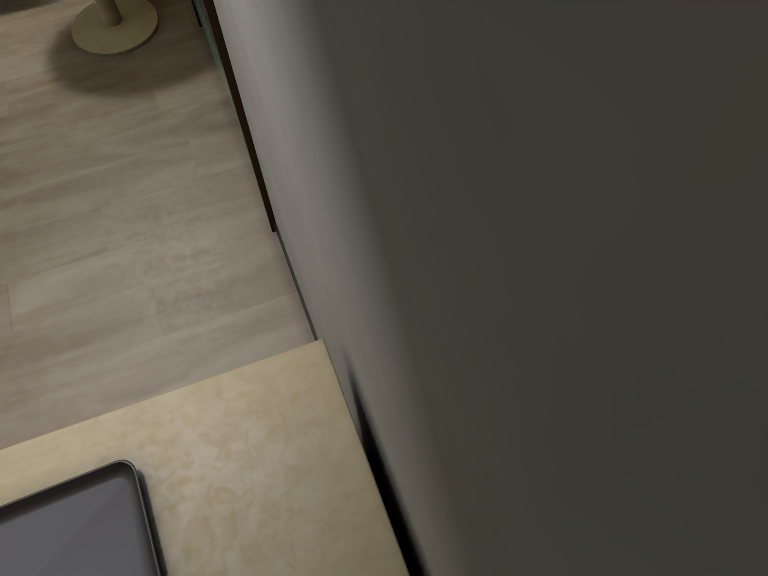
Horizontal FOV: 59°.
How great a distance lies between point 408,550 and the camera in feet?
3.77

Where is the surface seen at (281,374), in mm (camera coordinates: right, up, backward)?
(-157, -132, -1032)

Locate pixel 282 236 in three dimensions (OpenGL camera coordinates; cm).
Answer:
(-30.3, 15.4, -201.2)

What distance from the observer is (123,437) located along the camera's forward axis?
0.99 m

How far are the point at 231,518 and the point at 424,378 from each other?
1.978ft

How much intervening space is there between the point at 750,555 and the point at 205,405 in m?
0.95

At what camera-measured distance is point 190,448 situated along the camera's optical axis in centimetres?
97.9

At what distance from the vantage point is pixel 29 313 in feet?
6.78

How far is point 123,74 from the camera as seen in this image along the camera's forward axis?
255.5 cm

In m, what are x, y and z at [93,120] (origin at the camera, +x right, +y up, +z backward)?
(-1.053, 0.607, -2.445)

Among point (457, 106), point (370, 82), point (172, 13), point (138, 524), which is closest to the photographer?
point (457, 106)

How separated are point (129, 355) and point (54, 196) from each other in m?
0.69

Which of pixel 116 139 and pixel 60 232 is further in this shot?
pixel 116 139

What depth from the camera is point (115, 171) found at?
2329 millimetres

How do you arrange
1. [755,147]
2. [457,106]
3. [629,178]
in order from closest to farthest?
[755,147] → [629,178] → [457,106]

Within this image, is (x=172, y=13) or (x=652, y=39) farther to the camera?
(x=172, y=13)

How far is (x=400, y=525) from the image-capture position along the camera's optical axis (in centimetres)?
113.9

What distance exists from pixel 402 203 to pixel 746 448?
0.23m

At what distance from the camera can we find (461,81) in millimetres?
206

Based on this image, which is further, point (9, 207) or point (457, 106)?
point (9, 207)

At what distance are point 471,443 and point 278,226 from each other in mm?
1756

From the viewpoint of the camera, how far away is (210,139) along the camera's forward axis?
2.39 m

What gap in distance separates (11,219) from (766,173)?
250.9 cm
